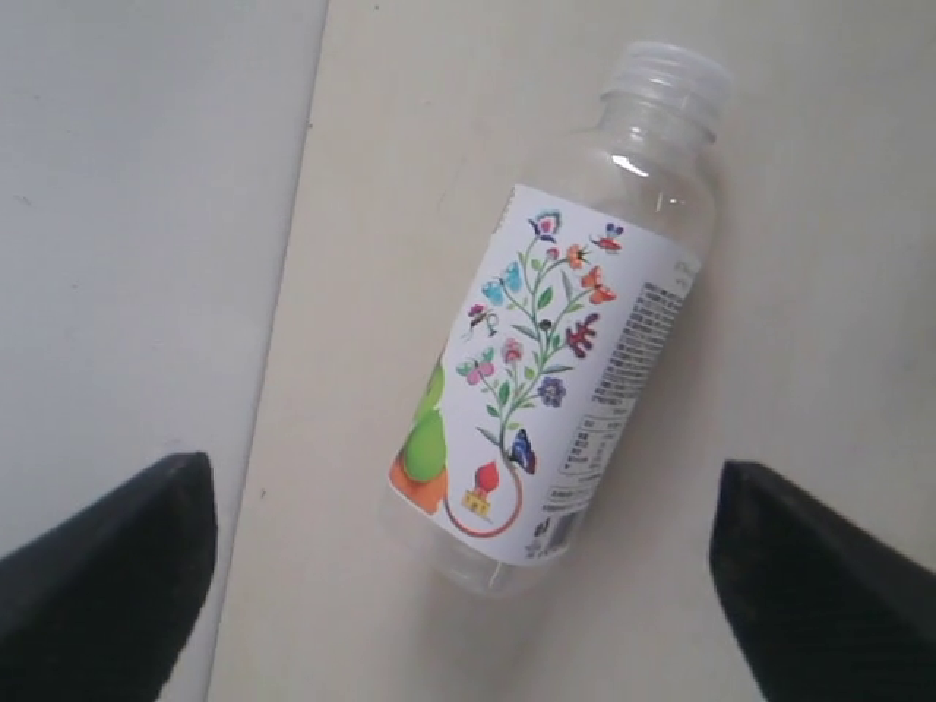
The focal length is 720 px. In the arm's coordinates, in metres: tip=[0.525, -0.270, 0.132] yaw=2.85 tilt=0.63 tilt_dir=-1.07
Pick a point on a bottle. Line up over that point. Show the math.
Bottle: pixel (603, 234)
Spot straight below the gripper: (675, 434)
Error right in the image ≈ -0.006 m
Error up in the image ≈ 0.063 m
Image right, in the arm's axes = (cos(yaw), sin(yaw)) = (cos(2.85), sin(2.85)) = (-0.958, 0.287)
Image up, in the arm's axes = (-sin(yaw), cos(yaw)) = (-0.287, -0.958)
Move = error right * image right + error up * image up = -0.006 * (-0.958, 0.287) + 0.063 * (-0.287, -0.958) = (-0.012, -0.062) m
Goal = tip + move = (0.525, -0.270) + (-0.012, -0.062) = (0.513, -0.332) m
Length of the move = sqrt((-0.012)^2 + (-0.062)^2) = 0.063 m
Lined up already (within 0.02 m)? 0.063 >= 0.02, so no
